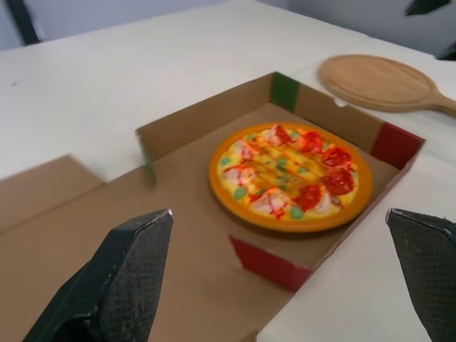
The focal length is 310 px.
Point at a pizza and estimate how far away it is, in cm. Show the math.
Location: (285, 173)
Opposite edges: (214, 176), (358, 170)
Size in pixels = √((358 - 214)² + (176 - 170)²) = 144 px
Actual size ≈ 15.0 cm
Depth = focal length × actual size / size in pixels = 310 × 15.0 / 144 = 32.3 cm
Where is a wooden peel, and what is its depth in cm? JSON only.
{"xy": [377, 83], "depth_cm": 51.0}
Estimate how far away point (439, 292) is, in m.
0.075
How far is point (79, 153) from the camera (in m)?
0.342
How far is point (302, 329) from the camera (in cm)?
22.5
